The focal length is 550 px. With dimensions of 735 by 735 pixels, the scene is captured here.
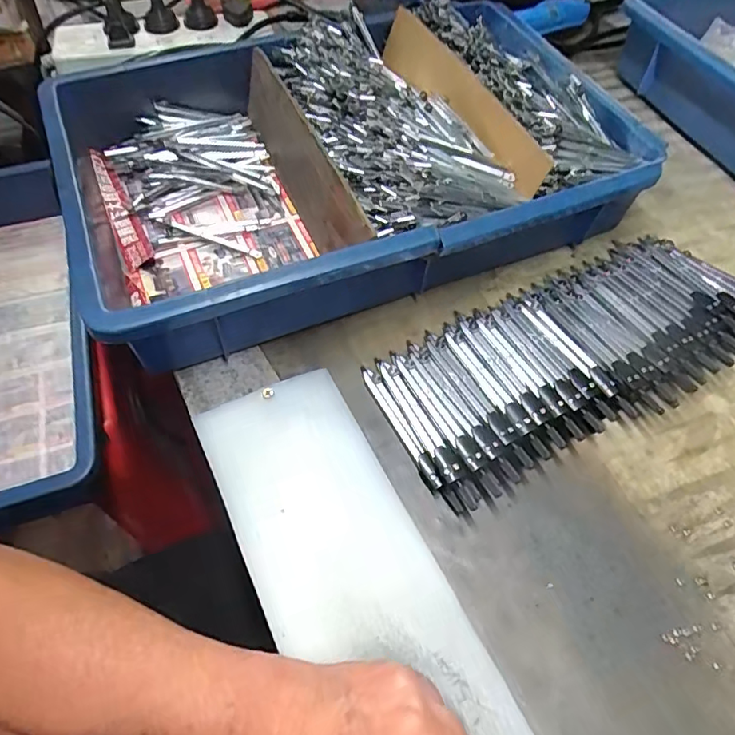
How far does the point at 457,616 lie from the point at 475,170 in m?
0.29

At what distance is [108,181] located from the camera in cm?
45.5

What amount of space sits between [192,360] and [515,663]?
0.26 m

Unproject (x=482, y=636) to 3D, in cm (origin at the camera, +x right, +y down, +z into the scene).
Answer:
(6.1, 14.3, 29.7)

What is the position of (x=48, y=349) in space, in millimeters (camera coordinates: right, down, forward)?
(-331, -19, 565)

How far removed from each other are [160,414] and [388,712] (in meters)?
0.57

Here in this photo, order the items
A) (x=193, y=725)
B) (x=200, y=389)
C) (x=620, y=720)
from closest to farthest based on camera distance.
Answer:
(x=193, y=725)
(x=620, y=720)
(x=200, y=389)

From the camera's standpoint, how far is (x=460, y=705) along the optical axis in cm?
27.2

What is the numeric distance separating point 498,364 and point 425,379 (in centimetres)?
5.2

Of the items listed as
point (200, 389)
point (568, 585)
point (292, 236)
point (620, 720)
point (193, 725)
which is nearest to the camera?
point (193, 725)

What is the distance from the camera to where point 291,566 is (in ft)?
1.00

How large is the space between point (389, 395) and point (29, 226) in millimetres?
531

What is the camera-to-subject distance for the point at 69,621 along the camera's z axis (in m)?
0.25

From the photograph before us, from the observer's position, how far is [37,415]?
0.53 m

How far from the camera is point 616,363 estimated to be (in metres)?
0.36

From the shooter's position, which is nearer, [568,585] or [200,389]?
[568,585]

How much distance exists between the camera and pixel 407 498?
0.34 m

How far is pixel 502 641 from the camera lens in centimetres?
29.8

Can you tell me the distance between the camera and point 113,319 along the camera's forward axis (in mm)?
299

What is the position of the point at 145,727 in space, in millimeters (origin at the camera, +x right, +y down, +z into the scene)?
(-92, 149, 233)

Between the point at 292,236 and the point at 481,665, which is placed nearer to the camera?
the point at 481,665

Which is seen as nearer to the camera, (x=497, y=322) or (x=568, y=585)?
(x=568, y=585)

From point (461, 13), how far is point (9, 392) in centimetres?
55.9
